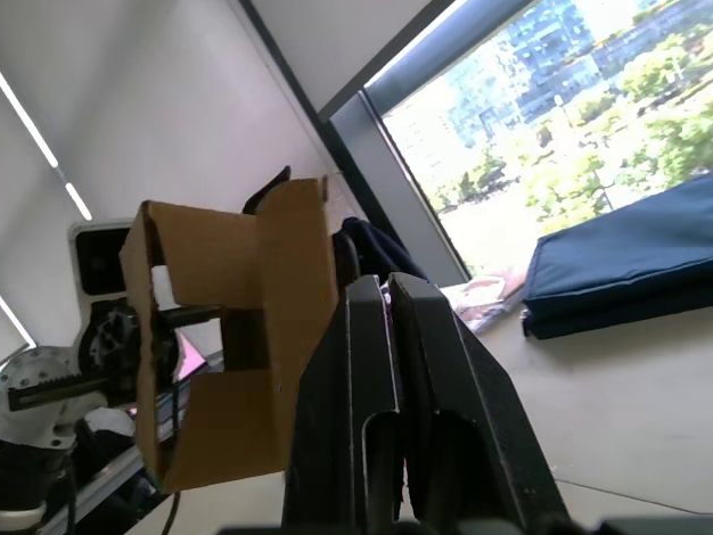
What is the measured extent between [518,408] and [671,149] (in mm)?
1294

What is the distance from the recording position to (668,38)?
97.7 cm

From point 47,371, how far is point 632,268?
556mm

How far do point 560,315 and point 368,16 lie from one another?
2.853 feet

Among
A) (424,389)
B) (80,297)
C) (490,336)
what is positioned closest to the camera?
(424,389)

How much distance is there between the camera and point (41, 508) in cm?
34.9

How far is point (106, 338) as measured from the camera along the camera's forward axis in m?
0.244

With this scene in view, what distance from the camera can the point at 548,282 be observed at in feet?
1.834

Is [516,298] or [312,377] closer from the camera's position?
[312,377]

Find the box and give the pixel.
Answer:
[228, 355]

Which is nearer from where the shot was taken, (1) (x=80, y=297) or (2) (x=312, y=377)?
(2) (x=312, y=377)

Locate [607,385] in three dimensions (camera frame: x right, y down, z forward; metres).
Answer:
(0.225, 0.105, 0.398)

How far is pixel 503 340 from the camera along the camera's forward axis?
0.591 meters

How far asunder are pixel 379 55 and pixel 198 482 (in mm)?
1107

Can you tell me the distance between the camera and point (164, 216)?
159 mm

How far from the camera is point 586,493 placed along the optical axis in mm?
309

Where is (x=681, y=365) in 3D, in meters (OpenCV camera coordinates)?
(0.270, 0.082, 0.368)

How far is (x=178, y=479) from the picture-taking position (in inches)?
6.37
